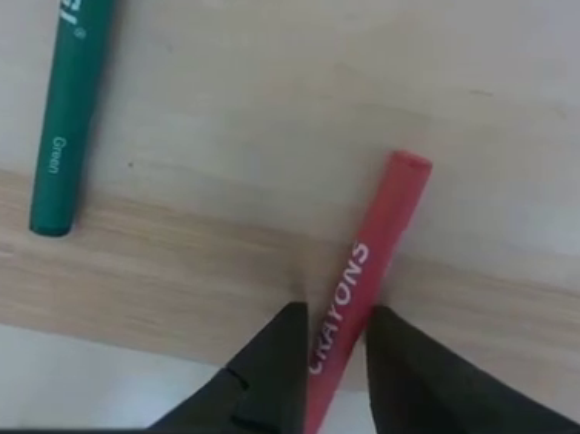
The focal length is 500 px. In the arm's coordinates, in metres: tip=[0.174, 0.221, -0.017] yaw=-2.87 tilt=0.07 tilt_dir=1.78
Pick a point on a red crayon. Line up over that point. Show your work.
Red crayon: at (354, 293)
Spot straight below the gripper: (334, 326)
Offset right in the image ≈ 0.004 m
Offset up in the image ≈ 0.009 m
Image right, in the arm's axes = (cos(yaw), sin(yaw)) = (cos(-2.87), sin(-2.87)) = (-0.963, -0.268)
Image up, in the arm's axes = (-sin(yaw), cos(yaw)) = (0.268, -0.963)
Move = offset right · image right + offset up · image up = 0.004 · (-0.963, -0.268) + 0.009 · (0.268, -0.963) = (-0.001, -0.010) m
New position = tip + move = (0.174, 0.221) + (-0.001, -0.010) = (0.173, 0.211) m
Length of the move = √((-0.001)² + (-0.010)²) = 0.010 m
Lined up before the move (within 0.02 m)? 0.010 < 0.02, so yes
